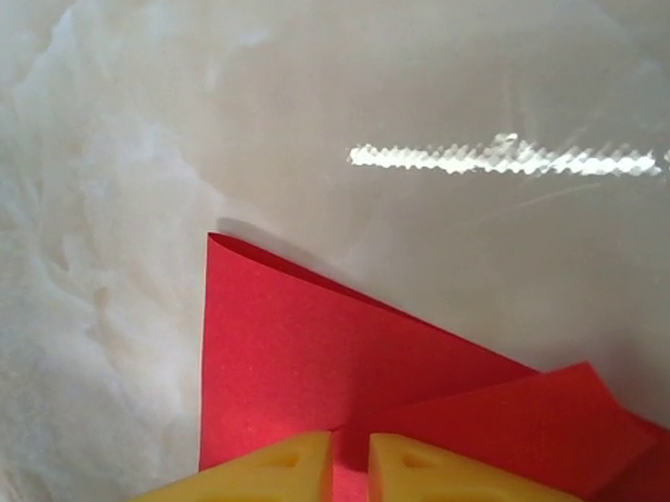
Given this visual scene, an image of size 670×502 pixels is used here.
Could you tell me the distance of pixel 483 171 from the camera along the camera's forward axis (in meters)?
0.07

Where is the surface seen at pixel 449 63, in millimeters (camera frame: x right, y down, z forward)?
(15, -25, 73)

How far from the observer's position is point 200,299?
11.5cm

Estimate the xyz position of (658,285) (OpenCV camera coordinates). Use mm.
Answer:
(38, 4, 63)

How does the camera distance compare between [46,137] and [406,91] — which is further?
[46,137]

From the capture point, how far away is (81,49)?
122 millimetres

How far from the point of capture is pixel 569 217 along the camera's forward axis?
0.07 meters

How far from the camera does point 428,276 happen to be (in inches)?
3.22

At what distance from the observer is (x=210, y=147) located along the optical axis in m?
0.10

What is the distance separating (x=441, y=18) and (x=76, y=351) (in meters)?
0.13

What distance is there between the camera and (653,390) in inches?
2.58

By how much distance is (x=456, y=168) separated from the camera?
0.248 ft

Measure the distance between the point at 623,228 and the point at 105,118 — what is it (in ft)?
0.35

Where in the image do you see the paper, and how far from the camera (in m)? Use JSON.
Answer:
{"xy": [309, 355], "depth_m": 0.096}

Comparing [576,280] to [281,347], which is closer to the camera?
[576,280]

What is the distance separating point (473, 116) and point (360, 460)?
60mm

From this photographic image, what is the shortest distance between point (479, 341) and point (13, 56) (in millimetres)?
134

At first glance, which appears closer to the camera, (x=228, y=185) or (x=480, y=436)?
(x=480, y=436)
